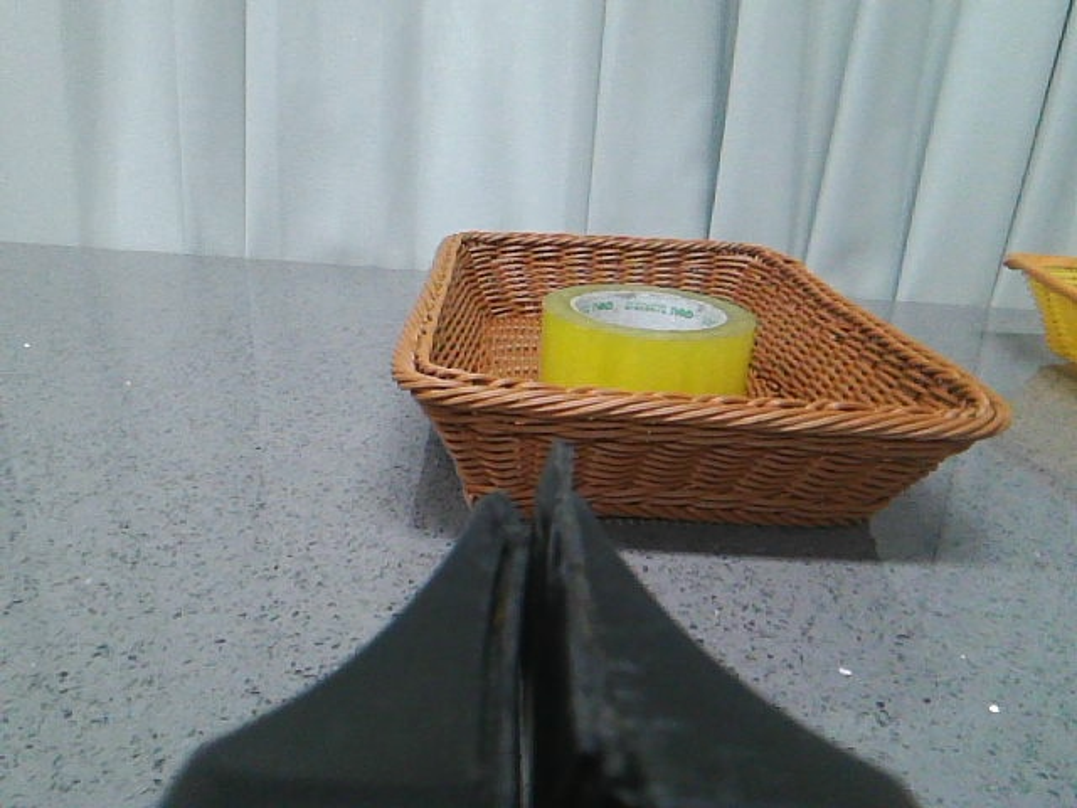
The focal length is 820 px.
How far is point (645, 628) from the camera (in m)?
0.081
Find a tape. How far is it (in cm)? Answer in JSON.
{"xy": [636, 337], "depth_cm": 38.6}
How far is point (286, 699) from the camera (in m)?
0.237
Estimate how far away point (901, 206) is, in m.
0.786
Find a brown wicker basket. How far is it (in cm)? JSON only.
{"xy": [850, 411], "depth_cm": 30.3}
